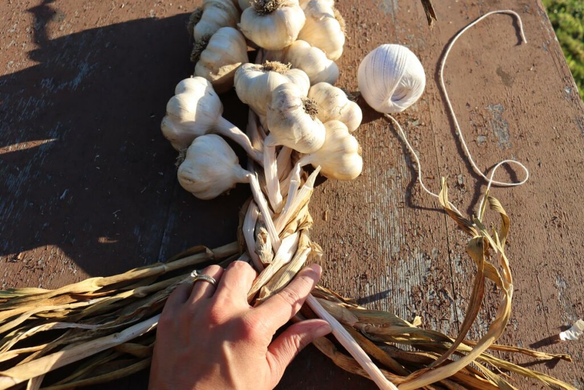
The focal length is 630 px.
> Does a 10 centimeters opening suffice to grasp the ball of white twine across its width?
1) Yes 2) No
1)
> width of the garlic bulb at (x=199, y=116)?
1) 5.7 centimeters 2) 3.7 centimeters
1)
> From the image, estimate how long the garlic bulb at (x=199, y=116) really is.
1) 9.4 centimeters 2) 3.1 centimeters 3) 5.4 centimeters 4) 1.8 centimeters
1)
